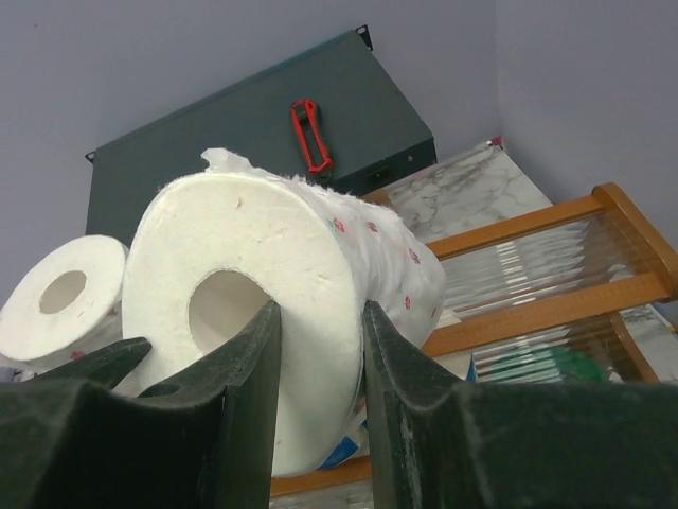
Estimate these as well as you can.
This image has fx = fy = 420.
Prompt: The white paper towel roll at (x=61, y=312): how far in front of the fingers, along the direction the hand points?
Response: 3.1 inches.

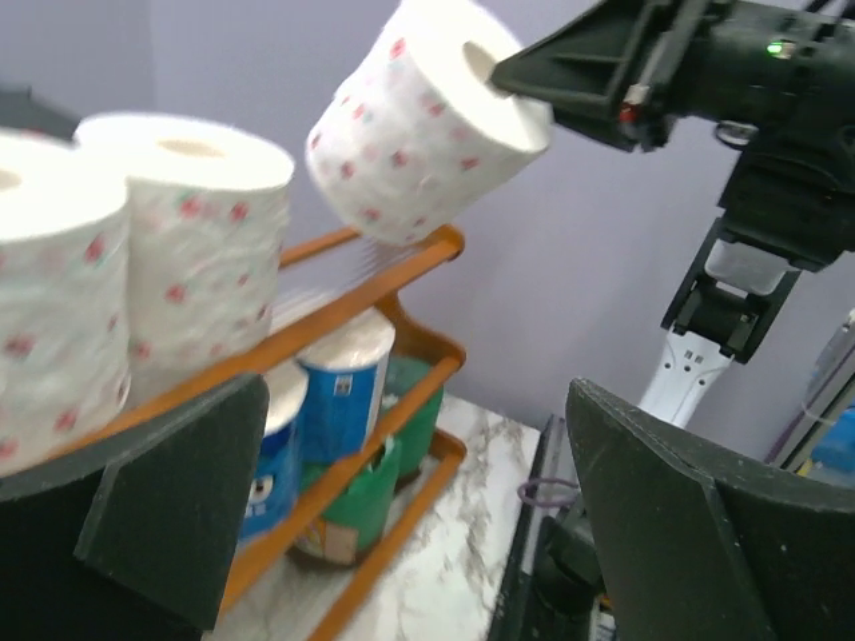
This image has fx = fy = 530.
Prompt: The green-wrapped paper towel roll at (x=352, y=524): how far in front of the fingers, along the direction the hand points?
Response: 3.4 inches.

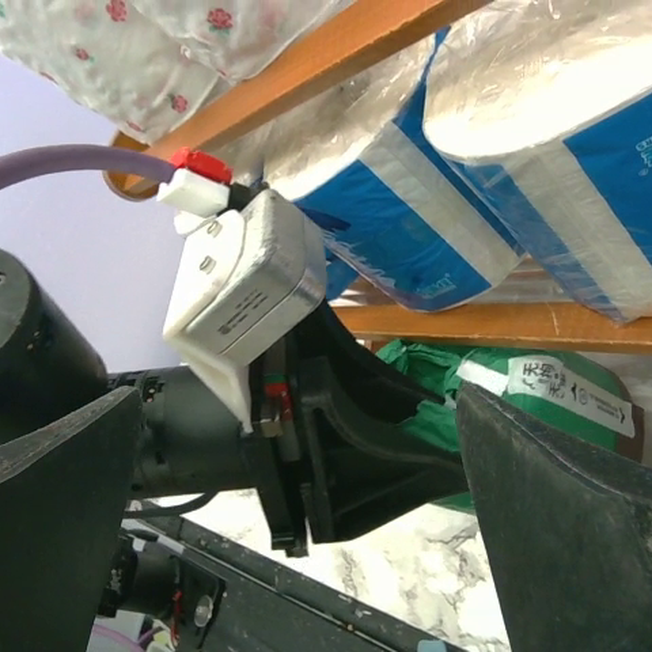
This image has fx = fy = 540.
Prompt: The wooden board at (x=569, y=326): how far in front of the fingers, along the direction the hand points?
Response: 2.3 inches.

